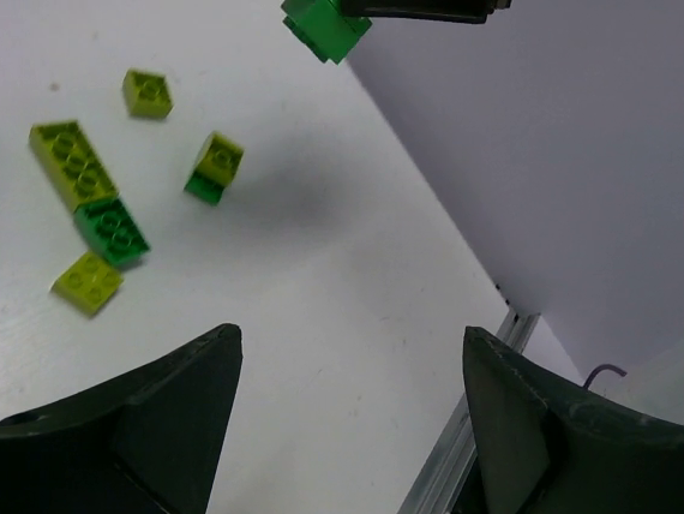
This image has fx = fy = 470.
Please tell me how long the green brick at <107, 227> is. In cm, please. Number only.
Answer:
5.0
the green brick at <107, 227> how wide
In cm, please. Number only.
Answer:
3.6
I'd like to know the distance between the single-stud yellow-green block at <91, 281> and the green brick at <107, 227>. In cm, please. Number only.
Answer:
4.3
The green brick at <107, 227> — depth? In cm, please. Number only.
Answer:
34.4
